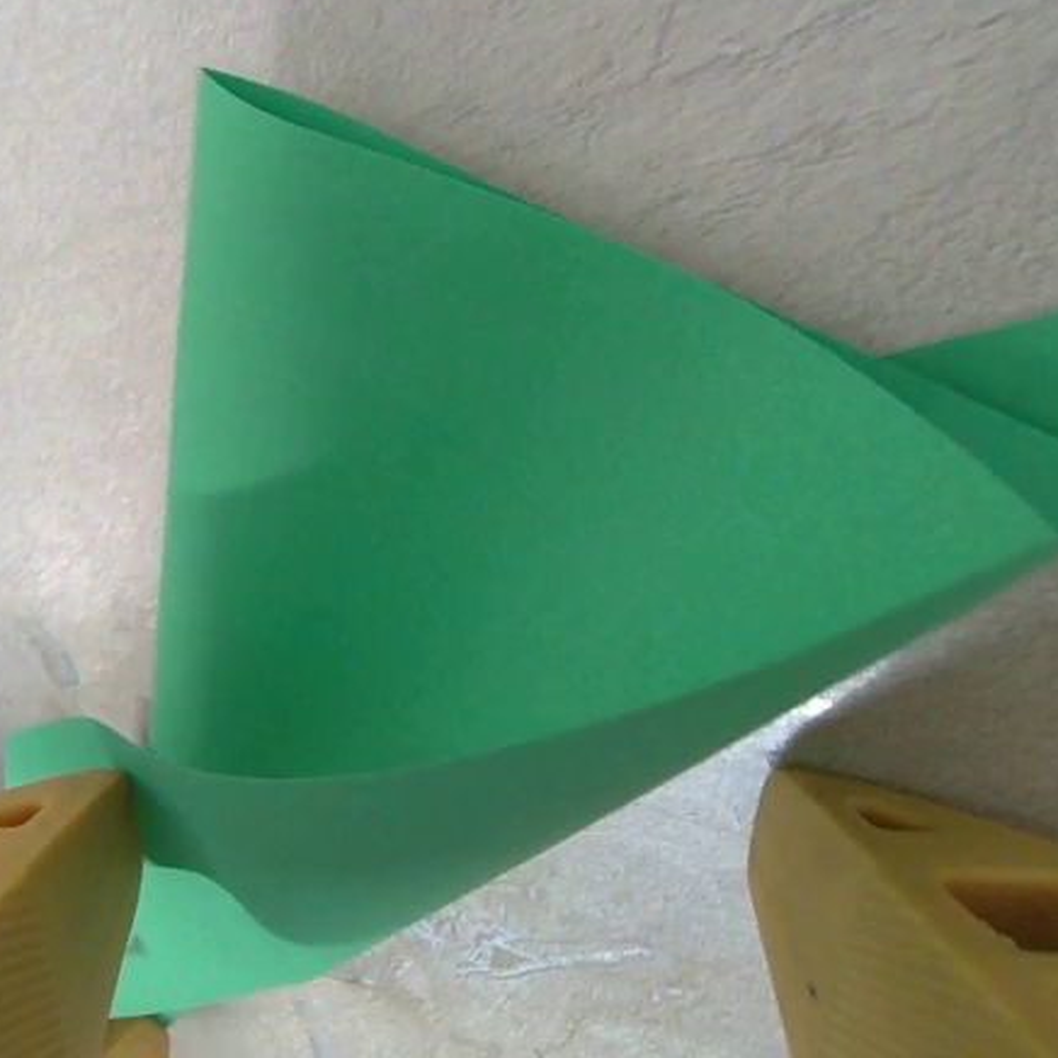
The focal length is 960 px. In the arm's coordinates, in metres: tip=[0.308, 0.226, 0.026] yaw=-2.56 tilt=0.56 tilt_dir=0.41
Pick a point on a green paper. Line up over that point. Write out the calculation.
Green paper: pixel (537, 513)
Going straight down, the gripper lands at: (450, 814)
Offset right in the picture: about 0.003 m
Offset up in the picture: about 0.029 m
Picture right, in the arm's axes = (cos(yaw), sin(yaw)) = (cos(-2.56), sin(-2.56)) = (-0.836, -0.549)
Picture up, in the arm's axes = (-sin(yaw), cos(yaw)) = (0.549, -0.836)
Move = offset right * picture right + offset up * picture up = 0.003 * (-0.836, -0.549) + 0.029 * (0.549, -0.836) = (0.013, -0.026) m
Target = tip + move = (0.308, 0.226) + (0.013, -0.026) = (0.321, 0.200) m
Length of the move = sqrt(0.013^2 + (-0.026)^2) = 0.029 m
Lined up already (within 0.02 m)? 0.029 >= 0.02, so no
